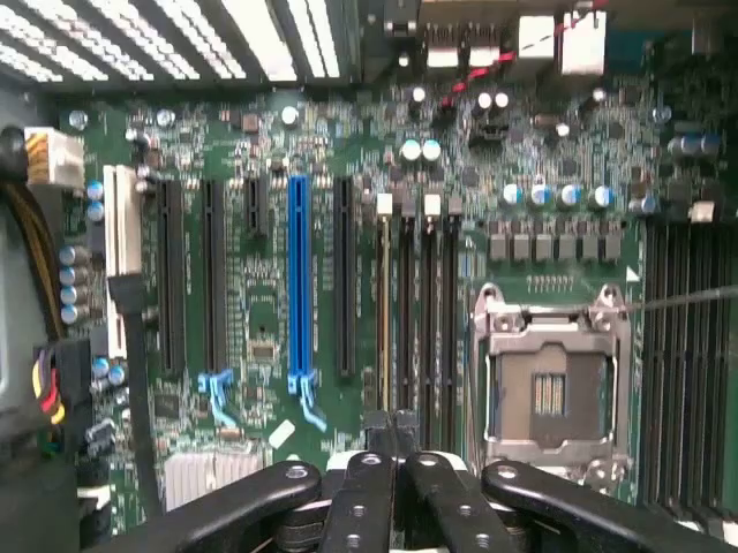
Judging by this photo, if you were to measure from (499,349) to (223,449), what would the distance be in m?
0.140

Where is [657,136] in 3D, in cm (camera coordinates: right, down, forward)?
(13.4, -6.7, 20.8)

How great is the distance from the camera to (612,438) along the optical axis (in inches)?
8.34

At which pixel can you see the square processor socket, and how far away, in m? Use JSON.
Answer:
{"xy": [552, 386], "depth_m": 0.211}

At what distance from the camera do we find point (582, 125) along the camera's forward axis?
20.8cm

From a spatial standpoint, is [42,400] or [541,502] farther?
[42,400]

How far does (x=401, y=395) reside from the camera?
213 millimetres

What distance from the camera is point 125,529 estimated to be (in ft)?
0.731

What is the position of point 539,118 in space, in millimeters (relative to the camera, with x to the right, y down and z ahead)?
(78, -75, 206)

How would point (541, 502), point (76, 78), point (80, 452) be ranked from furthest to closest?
point (80, 452), point (76, 78), point (541, 502)

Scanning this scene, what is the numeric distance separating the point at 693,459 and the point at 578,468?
5.4 centimetres

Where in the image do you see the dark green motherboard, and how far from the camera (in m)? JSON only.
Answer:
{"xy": [266, 289], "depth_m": 0.215}

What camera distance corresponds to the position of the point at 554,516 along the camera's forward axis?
0.296 ft

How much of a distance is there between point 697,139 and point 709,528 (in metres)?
0.174

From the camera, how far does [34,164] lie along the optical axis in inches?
7.27

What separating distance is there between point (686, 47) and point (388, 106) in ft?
0.411

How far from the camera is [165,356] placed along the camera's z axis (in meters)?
0.209

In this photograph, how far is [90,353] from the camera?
0.711ft

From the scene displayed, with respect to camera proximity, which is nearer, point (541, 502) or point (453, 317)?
point (541, 502)
